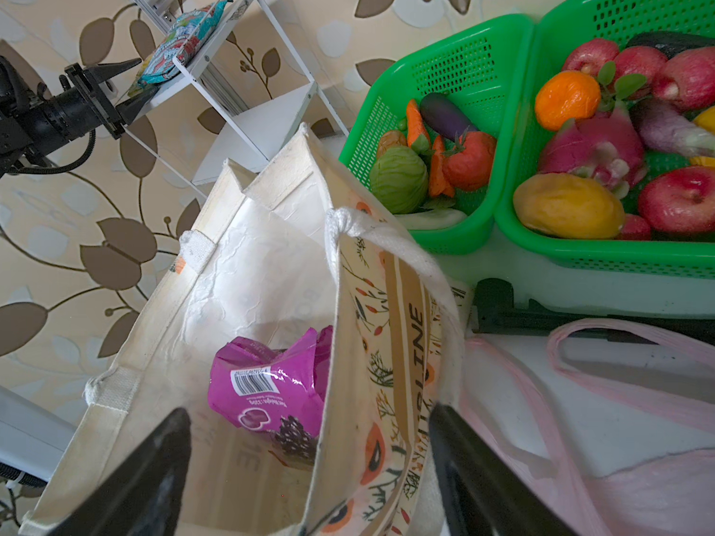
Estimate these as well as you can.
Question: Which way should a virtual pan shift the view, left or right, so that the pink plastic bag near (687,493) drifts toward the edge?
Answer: left

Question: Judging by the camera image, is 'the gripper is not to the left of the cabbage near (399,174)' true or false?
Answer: false

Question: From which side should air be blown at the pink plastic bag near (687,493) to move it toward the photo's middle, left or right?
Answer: right

